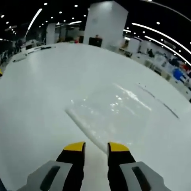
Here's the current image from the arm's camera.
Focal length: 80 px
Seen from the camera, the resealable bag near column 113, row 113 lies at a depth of 8.1 in.
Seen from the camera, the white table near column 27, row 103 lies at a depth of 6.9 in.
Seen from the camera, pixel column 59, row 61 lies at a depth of 17.1 in.
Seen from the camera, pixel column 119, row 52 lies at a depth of 86.2 in.
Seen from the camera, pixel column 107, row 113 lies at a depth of 8.0 in.
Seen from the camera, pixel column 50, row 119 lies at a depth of 6.3 in.
